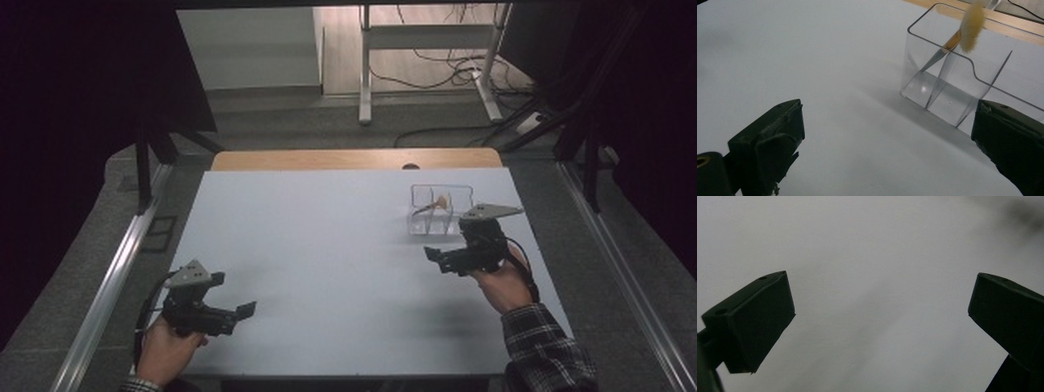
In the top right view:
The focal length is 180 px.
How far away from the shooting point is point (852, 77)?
10.48 inches

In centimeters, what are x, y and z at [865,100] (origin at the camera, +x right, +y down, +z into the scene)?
(-0.6, 0.4, 24.3)

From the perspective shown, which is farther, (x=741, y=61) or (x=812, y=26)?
(x=812, y=26)

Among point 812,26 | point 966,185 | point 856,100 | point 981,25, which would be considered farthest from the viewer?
point 812,26

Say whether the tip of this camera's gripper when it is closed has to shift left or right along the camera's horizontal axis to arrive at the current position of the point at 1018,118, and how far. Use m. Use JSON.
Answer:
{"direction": "right", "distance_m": 0.049}

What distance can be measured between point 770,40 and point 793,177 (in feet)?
0.840

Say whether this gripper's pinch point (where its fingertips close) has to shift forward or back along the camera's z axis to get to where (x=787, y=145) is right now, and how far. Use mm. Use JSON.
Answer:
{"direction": "back", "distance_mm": 38}

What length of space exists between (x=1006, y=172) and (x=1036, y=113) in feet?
0.299

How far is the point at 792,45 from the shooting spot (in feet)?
1.036

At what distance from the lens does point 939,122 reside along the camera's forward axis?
21.9cm

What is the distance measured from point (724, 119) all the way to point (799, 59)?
0.134 meters

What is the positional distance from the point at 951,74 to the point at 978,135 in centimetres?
8.8

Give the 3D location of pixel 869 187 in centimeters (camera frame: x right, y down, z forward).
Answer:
(-0.1, 9.3, 18.4)

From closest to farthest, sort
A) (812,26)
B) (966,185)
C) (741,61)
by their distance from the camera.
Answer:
(966,185) < (741,61) < (812,26)

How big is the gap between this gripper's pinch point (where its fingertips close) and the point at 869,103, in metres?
0.128

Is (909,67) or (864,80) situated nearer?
(909,67)

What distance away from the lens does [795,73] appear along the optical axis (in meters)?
0.278

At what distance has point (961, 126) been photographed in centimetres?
20.9

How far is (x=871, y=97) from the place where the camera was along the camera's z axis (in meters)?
0.245

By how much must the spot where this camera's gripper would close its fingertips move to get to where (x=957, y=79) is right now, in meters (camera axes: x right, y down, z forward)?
(0.069, -0.023, 0.047)

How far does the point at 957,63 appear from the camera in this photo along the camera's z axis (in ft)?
0.483

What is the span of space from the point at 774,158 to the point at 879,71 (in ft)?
0.719

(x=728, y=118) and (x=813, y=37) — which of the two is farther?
(x=813, y=37)

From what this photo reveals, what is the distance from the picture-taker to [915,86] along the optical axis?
211mm

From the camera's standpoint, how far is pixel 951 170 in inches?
7.40

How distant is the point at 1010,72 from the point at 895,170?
22.0 cm

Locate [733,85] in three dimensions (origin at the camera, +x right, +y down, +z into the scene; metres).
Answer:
(-0.211, -0.019, 0.272)
